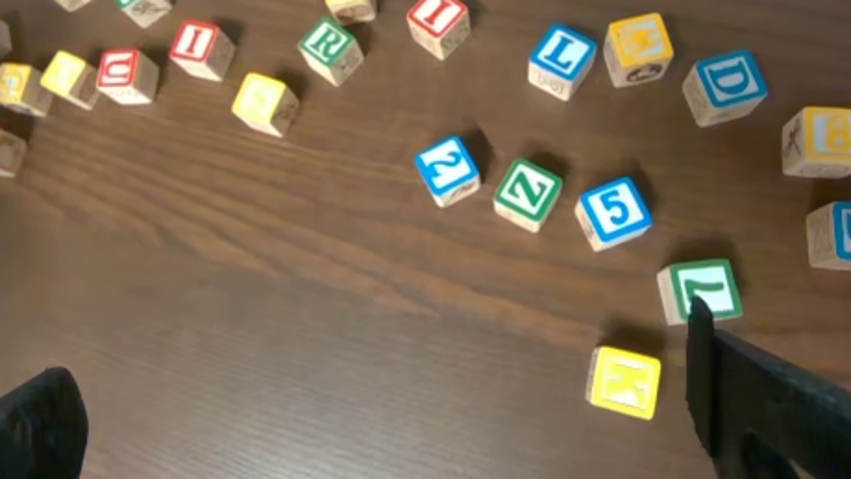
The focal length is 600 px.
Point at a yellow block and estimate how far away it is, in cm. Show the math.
Position in the image: (624, 374)
Endpoints: (617, 410), (632, 351)
Size in pixels = √((632 − 617)² + (410 − 351)²) = 61 px
Real size ≈ 3.1 cm
Depth = focal length × real size / size in pixels = 600 × 3.1 / 61 = 30.5 cm
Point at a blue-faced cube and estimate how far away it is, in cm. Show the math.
Position in the image: (613, 211)
Endpoints: (582, 228), (640, 199)
Size in pixels = √((640 − 582)² + (228 − 199)²) = 65 px
Real size ≈ 3.5 cm
Depth = focal length × real size / size in pixels = 600 × 3.5 / 65 = 32.3 cm
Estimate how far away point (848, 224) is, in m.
0.304
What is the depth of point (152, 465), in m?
0.382
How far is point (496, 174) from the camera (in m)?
0.384
